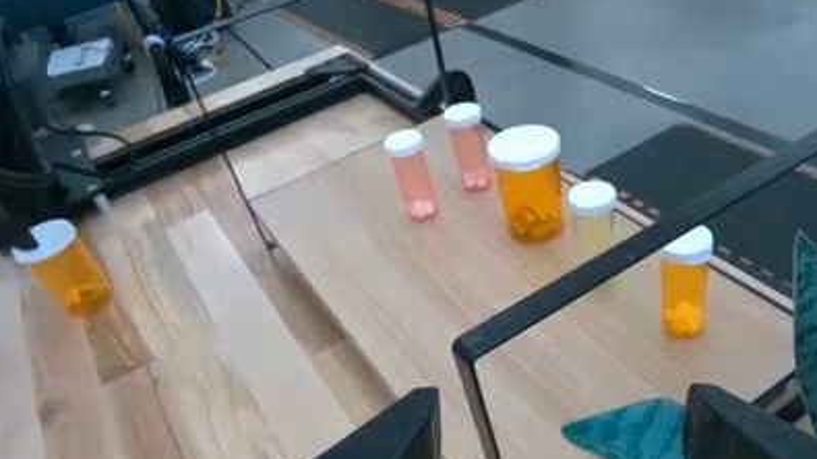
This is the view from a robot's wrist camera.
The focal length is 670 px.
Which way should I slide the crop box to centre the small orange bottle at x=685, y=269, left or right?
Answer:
right
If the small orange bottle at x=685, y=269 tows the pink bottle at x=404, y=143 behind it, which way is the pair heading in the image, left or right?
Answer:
right
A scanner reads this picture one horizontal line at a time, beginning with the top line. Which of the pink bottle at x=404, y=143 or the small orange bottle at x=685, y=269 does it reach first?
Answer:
the pink bottle
